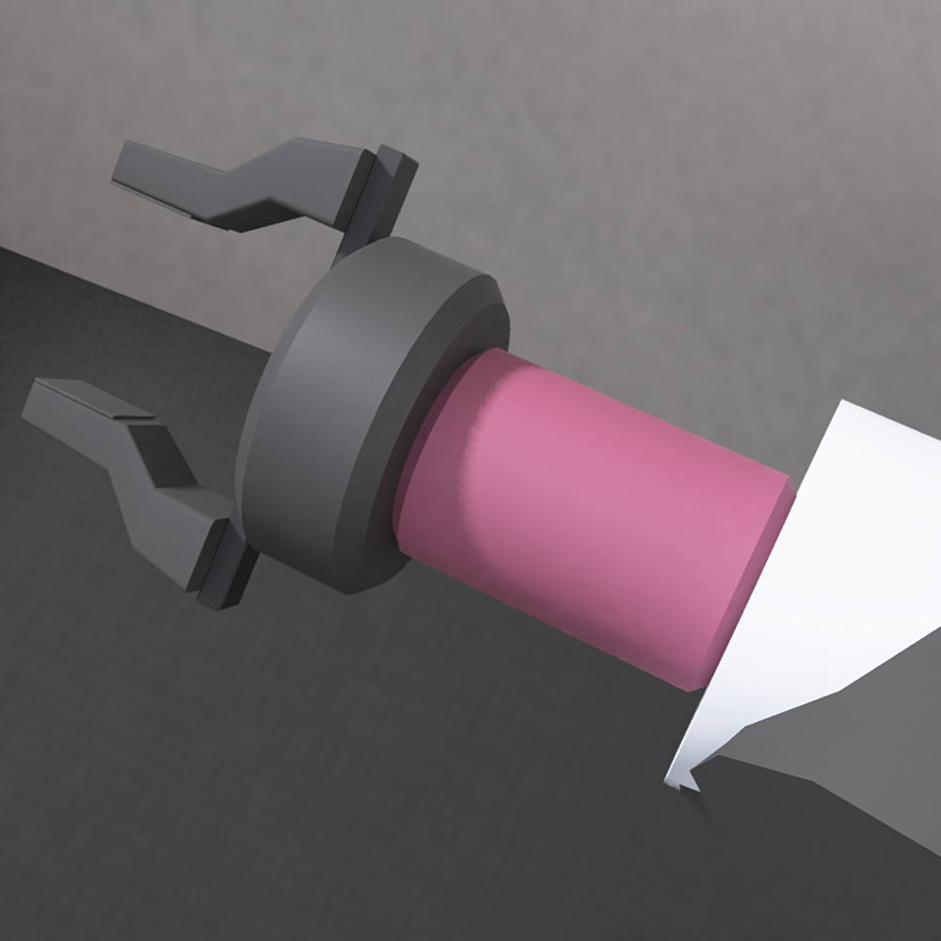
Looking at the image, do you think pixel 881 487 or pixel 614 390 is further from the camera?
pixel 614 390

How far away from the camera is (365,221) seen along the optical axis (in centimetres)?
27.3

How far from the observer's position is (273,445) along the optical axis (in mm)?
248

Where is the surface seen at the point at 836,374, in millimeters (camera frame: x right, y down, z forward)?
(108, -28, 393)

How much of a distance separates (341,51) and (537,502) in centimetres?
18.6

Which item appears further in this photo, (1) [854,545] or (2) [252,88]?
(2) [252,88]

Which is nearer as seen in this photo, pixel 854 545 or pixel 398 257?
pixel 854 545

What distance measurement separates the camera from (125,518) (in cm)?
28.3

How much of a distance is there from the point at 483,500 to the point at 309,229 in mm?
232

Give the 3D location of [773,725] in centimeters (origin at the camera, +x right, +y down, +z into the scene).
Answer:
(5.0, 4.2, 22.1)

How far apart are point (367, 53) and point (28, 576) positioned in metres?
0.238

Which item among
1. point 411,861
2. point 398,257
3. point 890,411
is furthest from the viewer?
point 411,861

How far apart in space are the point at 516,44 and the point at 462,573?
155 mm

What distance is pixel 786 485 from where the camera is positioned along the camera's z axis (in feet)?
0.825

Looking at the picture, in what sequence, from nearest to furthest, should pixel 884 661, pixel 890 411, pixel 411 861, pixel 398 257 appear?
pixel 884 661 → pixel 398 257 → pixel 890 411 → pixel 411 861

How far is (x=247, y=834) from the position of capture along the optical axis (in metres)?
0.440

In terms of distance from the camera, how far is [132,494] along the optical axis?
283mm

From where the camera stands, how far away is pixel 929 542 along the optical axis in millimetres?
221

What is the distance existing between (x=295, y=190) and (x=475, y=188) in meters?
0.137

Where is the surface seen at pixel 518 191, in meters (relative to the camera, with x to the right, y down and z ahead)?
(0.014, -0.082, 0.391)

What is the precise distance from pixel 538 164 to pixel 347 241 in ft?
0.392

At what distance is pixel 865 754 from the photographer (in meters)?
0.202

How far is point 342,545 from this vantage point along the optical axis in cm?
25.3
